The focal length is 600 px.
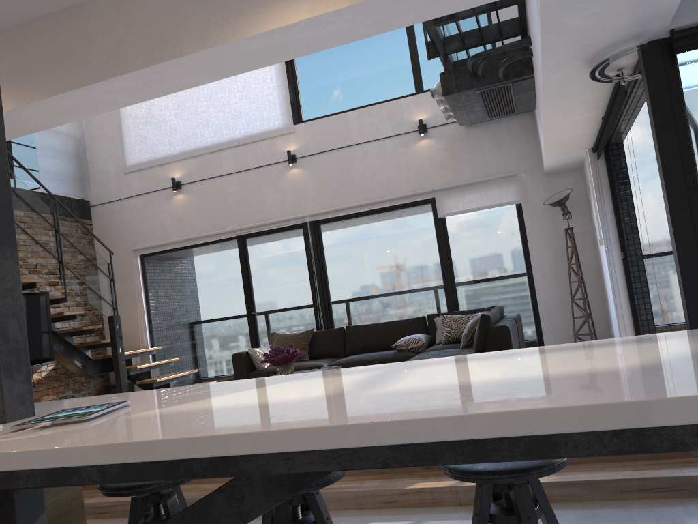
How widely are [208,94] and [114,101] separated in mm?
4935

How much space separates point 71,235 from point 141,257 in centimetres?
158

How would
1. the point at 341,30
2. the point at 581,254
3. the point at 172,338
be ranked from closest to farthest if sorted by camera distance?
the point at 341,30 < the point at 581,254 < the point at 172,338

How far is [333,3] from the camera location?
2.74 metres

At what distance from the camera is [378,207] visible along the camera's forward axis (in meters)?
7.36

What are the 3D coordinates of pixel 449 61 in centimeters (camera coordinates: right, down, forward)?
(84, -175, 504)

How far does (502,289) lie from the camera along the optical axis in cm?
697

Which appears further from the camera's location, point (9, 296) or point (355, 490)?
point (355, 490)

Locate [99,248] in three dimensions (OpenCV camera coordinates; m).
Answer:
(-3.56, -0.33, 8.63)

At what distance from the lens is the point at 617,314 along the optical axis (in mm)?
5595

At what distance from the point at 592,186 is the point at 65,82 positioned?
460 centimetres

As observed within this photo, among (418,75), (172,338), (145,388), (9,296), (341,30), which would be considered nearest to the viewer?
(9,296)

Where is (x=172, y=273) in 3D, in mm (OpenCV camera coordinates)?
(-2438, 27, 8331)

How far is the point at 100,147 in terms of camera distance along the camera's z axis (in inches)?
341

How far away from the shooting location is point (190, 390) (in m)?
1.74

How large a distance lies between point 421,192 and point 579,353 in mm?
5946

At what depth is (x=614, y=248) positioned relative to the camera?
5.61 m

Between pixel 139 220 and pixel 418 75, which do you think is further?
pixel 139 220

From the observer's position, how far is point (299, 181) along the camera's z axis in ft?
25.2

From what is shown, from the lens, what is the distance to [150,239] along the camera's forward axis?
8.37m

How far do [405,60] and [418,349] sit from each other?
11.7ft

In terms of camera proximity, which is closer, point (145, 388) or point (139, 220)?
point (145, 388)

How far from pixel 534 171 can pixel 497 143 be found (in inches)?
20.8
